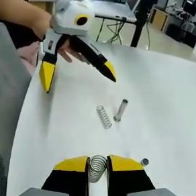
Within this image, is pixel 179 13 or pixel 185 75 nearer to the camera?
pixel 185 75

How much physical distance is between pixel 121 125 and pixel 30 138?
184 mm

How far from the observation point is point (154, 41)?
10.821 feet

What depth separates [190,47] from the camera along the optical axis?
417.9 centimetres

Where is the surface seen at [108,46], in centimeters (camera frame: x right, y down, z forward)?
(4.6, -22.1, 58.3)

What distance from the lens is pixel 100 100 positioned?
339 millimetres

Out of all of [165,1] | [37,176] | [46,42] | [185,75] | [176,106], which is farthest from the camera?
[165,1]

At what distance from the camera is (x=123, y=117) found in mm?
314

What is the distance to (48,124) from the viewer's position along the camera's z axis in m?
0.26

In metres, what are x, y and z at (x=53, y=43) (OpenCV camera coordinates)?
(-0.081, -0.099, 0.236)

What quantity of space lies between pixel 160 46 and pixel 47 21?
3.52m

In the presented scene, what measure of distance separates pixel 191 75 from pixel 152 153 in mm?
504

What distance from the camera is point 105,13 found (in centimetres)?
44.6

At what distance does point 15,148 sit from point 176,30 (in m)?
5.40

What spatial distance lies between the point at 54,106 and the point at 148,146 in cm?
21.7

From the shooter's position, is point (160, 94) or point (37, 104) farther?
point (160, 94)

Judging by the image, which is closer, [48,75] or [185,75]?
[48,75]

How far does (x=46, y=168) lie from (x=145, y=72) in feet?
1.42

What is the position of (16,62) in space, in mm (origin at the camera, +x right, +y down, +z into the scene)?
(-200, -86, 300)

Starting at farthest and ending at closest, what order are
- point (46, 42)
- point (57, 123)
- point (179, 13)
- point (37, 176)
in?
point (179, 13) > point (57, 123) > point (46, 42) > point (37, 176)

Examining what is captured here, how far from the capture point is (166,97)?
39.9 centimetres

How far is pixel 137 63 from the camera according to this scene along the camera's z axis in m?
0.52

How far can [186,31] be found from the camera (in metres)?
3.94
